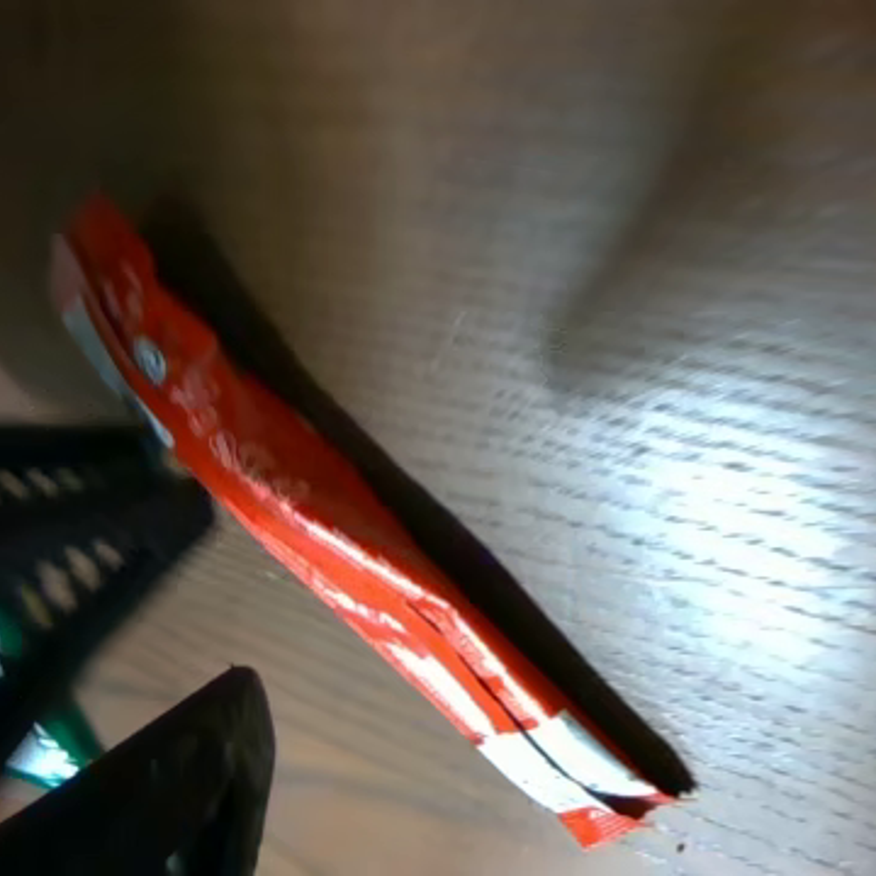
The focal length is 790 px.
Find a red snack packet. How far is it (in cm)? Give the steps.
Location: (271, 470)
Edge pixels: (56, 241), (631, 829)
Span in the image = √((631 − 56)² + (829 − 241)²) = 822 px
Physical span ≈ 15.4 cm
Depth = focal length × physical span / span in the image = 790 × 15.4 / 822 = 14.8 cm
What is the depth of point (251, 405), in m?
0.136
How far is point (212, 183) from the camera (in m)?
0.130
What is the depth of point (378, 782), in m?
0.197
